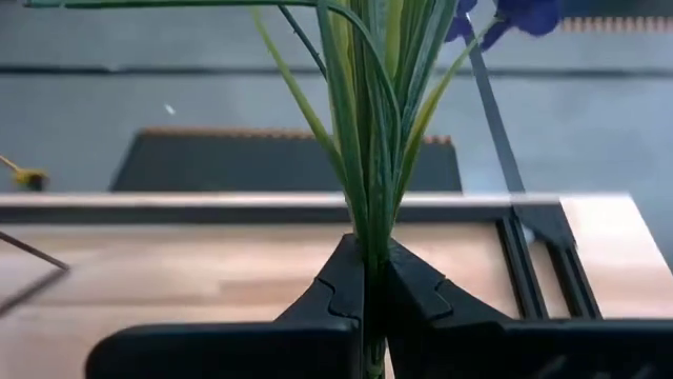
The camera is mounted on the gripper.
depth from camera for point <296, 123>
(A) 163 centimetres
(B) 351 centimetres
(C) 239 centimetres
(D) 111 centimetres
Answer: (A)
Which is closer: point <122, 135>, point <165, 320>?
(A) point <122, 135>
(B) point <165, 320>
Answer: (B)
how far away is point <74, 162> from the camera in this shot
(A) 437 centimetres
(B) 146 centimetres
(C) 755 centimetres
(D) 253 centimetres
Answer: (B)
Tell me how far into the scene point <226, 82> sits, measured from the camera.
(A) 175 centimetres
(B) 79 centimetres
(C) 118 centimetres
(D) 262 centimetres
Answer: (A)
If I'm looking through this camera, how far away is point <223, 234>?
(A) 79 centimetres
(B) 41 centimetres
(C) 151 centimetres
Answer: (B)
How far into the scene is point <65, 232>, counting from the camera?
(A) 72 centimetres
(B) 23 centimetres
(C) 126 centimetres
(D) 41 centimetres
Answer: (D)
